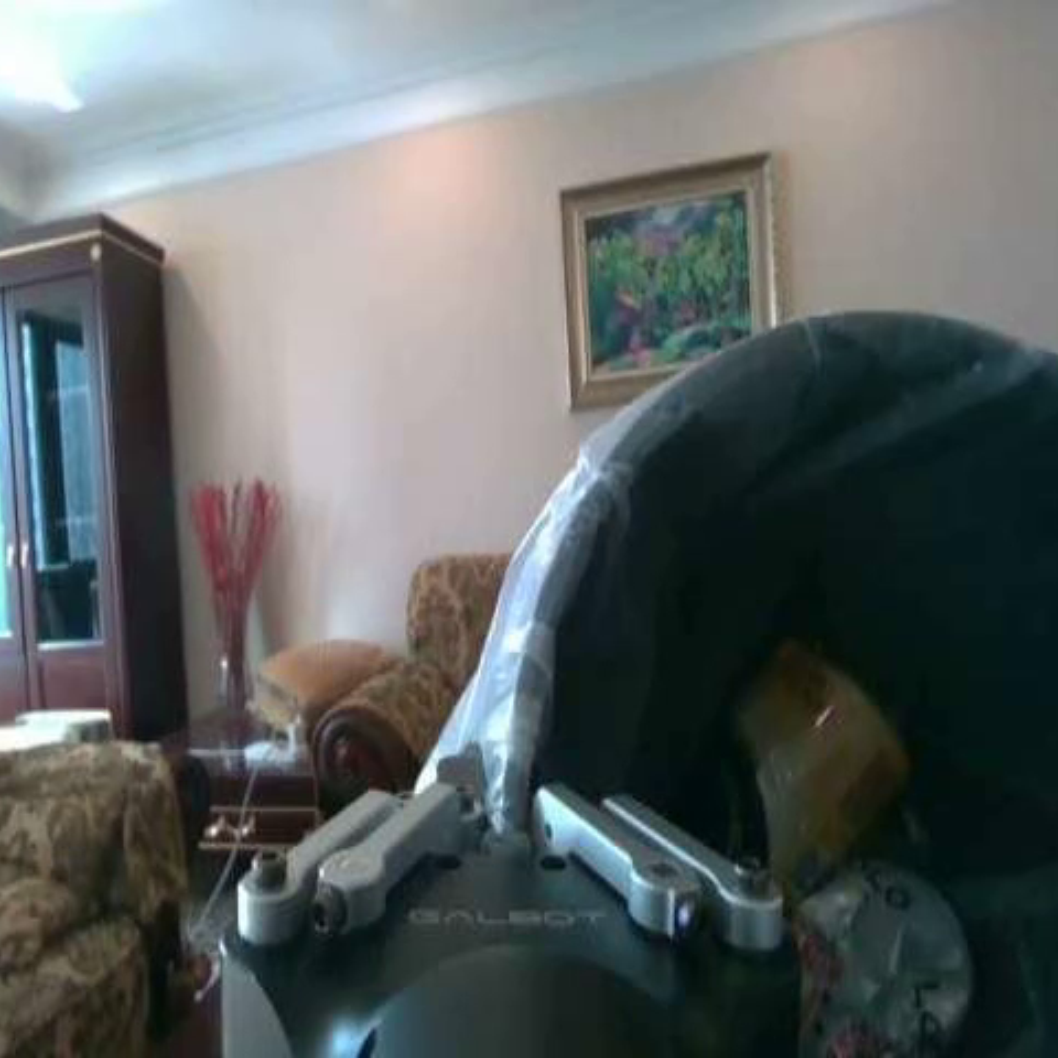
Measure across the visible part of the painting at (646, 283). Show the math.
True span: about 77.4 cm
Endpoints: (566, 289), (775, 276)
Span in the image = sqrt((775 - 566)^2 + (289 - 276)^2) = 209 px
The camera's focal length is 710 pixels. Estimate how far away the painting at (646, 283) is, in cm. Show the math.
Depth = focal length * true span / span in the image = 710 * 77.4 / 209 = 262.9 cm
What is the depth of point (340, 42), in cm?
282.8
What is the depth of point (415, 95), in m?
2.980
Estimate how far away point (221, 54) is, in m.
2.831
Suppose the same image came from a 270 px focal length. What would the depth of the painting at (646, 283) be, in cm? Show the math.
Depth = focal length * true span / span in the image = 270 * 77.4 / 209 = 100.0 cm
